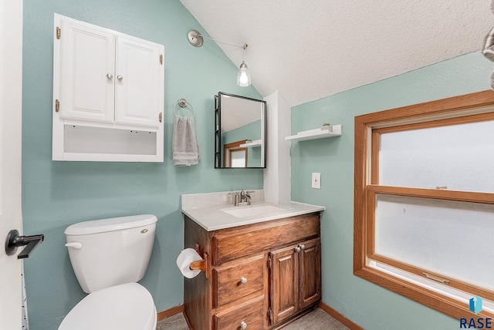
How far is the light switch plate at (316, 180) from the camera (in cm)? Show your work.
Edges: (316, 172), (316, 188)
Physical size ≈ 14.5 cm
Apparent size = 188 − 172 = 16 px
Focal length ≈ 210 px
Depth = focal length × physical size ÷ apparent size = 210 × 14.5 ÷ 16 = 190.3 cm
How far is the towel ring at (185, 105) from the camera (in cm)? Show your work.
Edges: (173, 111), (195, 111)
Physical size ≈ 17.8 cm
Apparent size = 195 − 173 = 22 px
Depth = focal length × physical size ÷ apparent size = 210 × 17.8 ÷ 22 = 169.9 cm
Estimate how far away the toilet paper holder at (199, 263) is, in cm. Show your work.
Edges: (196, 244), (207, 278)
Physical size ≈ 21.9 cm
Apparent size = √((207 − 196)² + (278 − 244)²) = 36 px
Depth = focal length × physical size ÷ apparent size = 210 × 21.9 ÷ 36 = 127.8 cm
